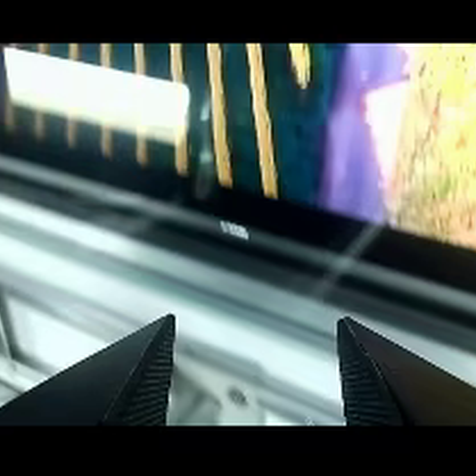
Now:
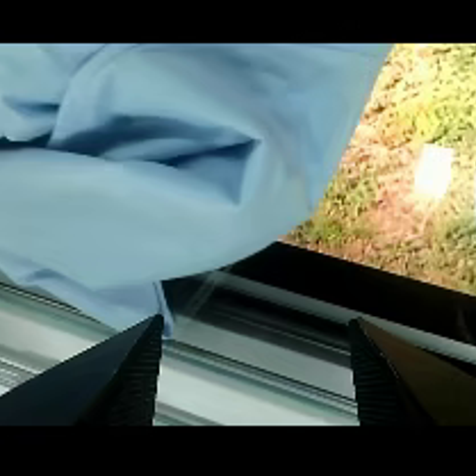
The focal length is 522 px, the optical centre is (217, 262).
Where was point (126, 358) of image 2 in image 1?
on the gripper
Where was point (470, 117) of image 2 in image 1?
out of view
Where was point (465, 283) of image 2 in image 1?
out of view
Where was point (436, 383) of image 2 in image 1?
on the gripper
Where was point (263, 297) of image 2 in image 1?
[388, 282]
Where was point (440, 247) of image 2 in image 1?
out of view
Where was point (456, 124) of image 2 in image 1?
out of view
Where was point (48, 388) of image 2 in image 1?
on the gripper
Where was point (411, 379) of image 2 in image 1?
on the gripper
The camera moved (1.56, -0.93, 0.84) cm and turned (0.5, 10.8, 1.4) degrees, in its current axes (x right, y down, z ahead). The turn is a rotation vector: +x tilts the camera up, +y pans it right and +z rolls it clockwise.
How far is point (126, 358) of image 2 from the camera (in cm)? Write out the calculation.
Same point in image 1: it moves with the camera, so can't triangulate
Depth ≈ 14.3 cm
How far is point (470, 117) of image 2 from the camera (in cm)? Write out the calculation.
Same point in image 1: out of view, so can't triangulate
Depth ≈ 26.0 cm
